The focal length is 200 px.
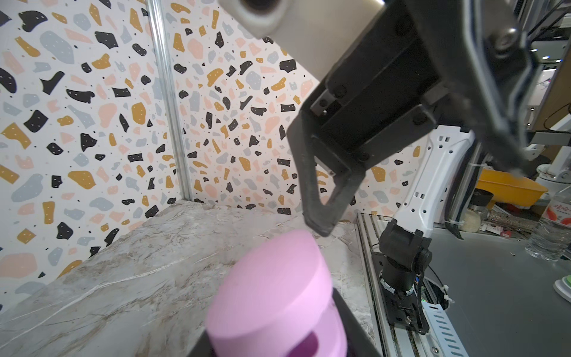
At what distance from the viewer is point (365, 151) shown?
0.480 ft

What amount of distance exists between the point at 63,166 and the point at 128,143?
173 millimetres

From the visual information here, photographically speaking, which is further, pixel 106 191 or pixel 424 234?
pixel 106 191

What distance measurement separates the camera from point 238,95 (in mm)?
706

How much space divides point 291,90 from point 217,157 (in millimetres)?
380

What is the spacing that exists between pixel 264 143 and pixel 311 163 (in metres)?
0.648

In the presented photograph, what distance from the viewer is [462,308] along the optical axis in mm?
420

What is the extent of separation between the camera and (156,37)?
65.3 centimetres

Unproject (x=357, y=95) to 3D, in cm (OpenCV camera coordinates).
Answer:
(4.7, -5.2, 12.3)

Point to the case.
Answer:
(272, 293)

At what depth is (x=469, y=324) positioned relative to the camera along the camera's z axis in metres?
0.389

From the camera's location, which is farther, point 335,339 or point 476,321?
point 476,321

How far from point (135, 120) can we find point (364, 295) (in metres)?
0.801

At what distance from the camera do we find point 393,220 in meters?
0.419

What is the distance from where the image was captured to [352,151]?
0.151 meters

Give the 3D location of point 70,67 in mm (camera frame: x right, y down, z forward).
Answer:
(-496, -262, 468)

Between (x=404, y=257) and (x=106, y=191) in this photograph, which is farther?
(x=106, y=191)

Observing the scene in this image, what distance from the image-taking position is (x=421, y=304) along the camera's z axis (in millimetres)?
395
